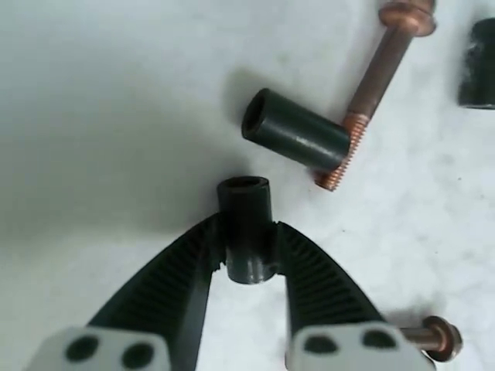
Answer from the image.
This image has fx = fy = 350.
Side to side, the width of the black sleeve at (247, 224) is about 1.8 cm.
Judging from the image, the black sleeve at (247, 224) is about 4.0 cm long.
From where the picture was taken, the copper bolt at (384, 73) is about 13.7 cm away.
